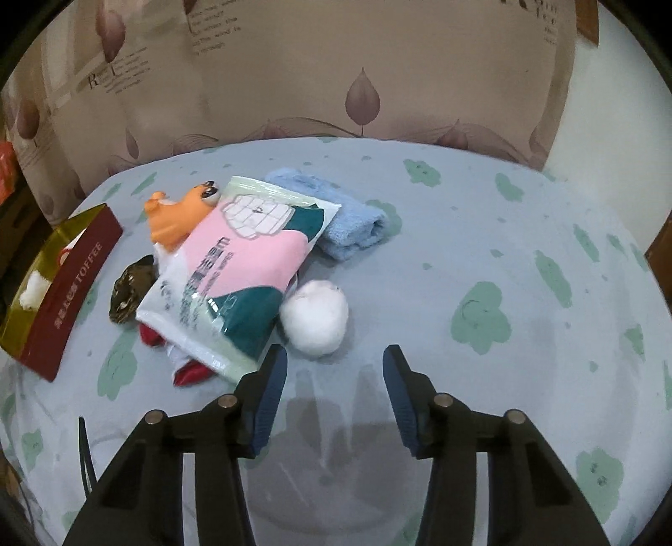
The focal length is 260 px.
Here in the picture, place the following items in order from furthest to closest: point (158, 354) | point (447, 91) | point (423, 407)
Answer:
point (447, 91), point (158, 354), point (423, 407)

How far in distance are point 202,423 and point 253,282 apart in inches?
3.24

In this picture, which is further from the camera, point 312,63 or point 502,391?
point 312,63

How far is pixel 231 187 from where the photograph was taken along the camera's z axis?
0.187 meters

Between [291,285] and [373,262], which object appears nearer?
[291,285]

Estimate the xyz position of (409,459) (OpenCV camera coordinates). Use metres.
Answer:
(0.040, 0.095, 0.113)

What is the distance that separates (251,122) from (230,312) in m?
0.374

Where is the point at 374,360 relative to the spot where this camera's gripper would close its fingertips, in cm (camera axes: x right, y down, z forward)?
(2.3, 1.0, 2.2)

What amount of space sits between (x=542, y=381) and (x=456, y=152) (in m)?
0.335

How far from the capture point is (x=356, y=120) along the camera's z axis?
34.0 centimetres

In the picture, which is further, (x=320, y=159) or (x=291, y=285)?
(x=320, y=159)

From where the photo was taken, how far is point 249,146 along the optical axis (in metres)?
0.366

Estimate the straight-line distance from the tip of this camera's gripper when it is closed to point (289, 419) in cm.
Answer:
4.8

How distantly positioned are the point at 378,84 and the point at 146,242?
0.369 m

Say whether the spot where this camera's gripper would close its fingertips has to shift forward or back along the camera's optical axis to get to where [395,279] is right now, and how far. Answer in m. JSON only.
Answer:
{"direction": "forward", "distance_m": 0.060}

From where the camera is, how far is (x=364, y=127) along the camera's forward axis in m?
0.347

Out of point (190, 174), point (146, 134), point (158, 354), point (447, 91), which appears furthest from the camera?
point (146, 134)

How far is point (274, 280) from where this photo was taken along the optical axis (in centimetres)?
14.1

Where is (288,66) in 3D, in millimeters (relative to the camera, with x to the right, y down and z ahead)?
(-66, -312, 267)

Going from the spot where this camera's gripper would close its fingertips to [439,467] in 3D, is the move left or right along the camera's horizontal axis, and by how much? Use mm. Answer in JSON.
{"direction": "right", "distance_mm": 25}

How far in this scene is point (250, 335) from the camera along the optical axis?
128mm

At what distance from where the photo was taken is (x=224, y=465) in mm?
49

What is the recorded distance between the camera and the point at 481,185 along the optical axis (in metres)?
0.273

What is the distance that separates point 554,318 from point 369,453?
178mm

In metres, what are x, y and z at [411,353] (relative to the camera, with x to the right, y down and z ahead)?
(0.048, 0.042, 0.152)

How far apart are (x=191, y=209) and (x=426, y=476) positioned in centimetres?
24.2

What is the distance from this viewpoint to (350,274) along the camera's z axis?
19.4 centimetres
